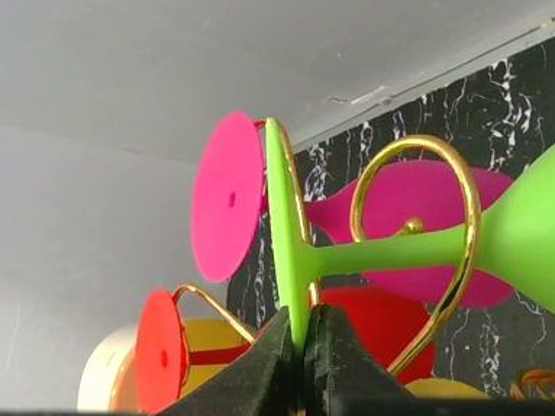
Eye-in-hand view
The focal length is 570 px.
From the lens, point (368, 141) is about 29.0 in away.
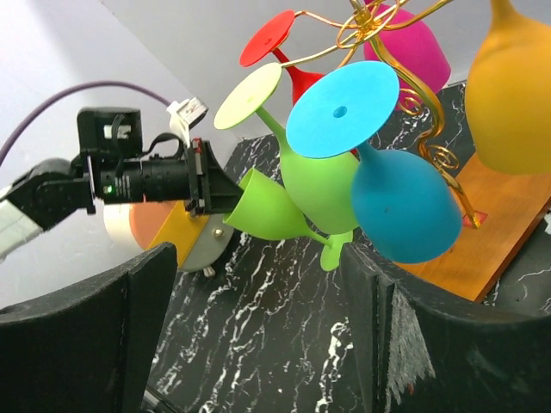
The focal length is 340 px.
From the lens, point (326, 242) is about 20.7 in away.
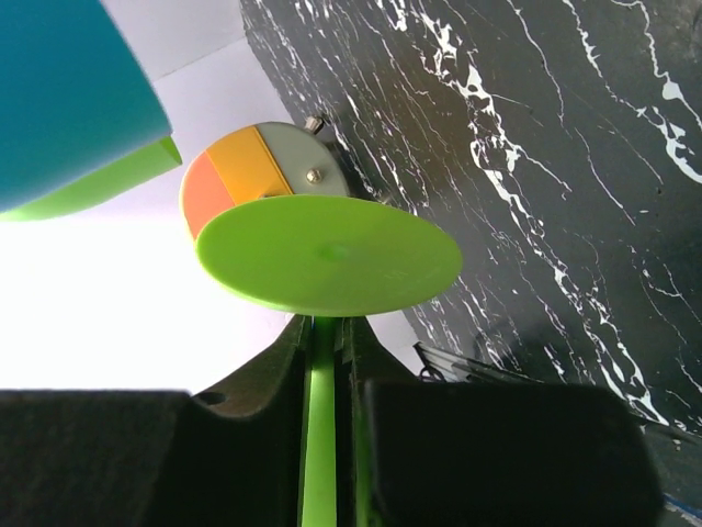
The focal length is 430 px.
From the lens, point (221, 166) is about 23.9 in away.
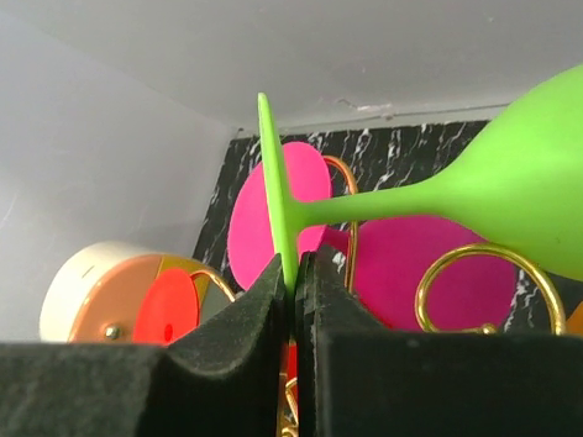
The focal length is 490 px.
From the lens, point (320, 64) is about 25.7 in away.
